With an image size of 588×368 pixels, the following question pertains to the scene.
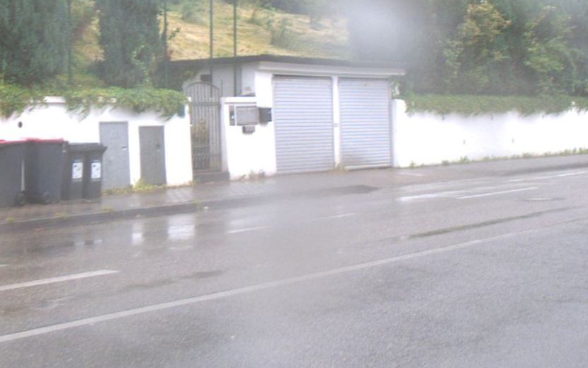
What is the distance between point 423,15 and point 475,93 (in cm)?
310

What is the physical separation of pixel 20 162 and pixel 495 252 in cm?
920

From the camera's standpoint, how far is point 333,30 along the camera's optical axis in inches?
1708

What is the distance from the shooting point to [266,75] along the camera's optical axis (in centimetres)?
2517

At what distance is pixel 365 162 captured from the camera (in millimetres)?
28437

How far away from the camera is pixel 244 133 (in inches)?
961

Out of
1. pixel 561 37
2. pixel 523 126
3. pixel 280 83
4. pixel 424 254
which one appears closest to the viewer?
pixel 424 254

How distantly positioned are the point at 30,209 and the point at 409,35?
49.6 feet

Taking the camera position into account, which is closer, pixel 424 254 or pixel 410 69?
pixel 424 254

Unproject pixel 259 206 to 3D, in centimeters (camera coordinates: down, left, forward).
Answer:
(45, 74, 2467)

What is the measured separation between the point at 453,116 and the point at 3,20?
15.6 meters

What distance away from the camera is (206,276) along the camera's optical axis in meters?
9.58

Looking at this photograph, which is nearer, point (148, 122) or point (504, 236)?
point (504, 236)

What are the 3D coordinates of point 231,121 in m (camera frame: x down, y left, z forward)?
(-1.25, 1.32, 23.99)

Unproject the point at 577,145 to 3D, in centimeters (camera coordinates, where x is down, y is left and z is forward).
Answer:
(-123, -924, 3851)

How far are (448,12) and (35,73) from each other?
1510 cm

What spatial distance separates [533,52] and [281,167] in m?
12.8

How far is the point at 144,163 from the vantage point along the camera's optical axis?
21577mm

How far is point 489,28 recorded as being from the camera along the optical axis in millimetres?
32960

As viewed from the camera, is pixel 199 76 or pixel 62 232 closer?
pixel 62 232

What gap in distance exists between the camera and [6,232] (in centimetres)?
1565

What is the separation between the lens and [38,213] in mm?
16779

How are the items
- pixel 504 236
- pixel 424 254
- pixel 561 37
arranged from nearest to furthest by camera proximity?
pixel 424 254, pixel 504 236, pixel 561 37
